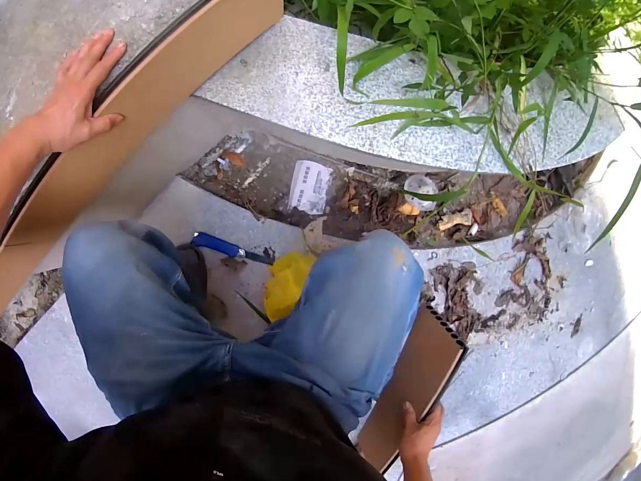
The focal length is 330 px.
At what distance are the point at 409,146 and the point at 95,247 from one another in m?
0.483

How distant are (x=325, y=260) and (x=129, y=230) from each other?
13.20 inches

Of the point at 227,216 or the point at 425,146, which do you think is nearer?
the point at 425,146

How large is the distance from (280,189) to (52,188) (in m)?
0.583

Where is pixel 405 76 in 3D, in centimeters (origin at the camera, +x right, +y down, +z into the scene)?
(15.3, -27.0, 49.9)

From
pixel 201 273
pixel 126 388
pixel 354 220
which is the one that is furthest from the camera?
pixel 354 220

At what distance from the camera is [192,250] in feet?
2.601

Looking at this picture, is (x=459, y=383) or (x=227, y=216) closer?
(x=227, y=216)

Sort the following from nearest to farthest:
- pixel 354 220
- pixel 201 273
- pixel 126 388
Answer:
pixel 126 388 < pixel 201 273 < pixel 354 220

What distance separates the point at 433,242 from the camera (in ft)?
2.907

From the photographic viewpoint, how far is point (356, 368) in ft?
1.658

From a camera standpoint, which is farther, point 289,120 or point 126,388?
point 289,120

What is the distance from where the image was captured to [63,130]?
289 mm

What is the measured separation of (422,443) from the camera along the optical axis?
528 mm

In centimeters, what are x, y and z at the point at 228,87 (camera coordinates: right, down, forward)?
(-14.4, -25.2, 49.0)

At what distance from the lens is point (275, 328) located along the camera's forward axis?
0.595 metres

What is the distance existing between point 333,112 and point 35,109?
1.545ft

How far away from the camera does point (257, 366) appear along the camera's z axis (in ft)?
1.603

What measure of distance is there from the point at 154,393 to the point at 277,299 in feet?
1.255

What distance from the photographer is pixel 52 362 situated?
0.861 metres

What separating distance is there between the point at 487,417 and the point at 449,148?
958 millimetres

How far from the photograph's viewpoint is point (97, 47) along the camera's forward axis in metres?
0.304

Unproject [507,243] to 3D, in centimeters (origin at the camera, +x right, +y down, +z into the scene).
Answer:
(55.8, 1.5, 86.7)
